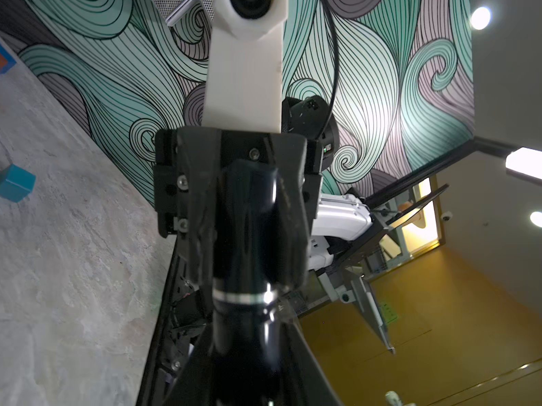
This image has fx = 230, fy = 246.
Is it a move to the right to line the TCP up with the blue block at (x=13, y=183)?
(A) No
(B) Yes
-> (A) No
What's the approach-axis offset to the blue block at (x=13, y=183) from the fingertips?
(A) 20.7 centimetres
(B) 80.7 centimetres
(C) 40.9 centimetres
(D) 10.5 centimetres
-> (A) 20.7 centimetres
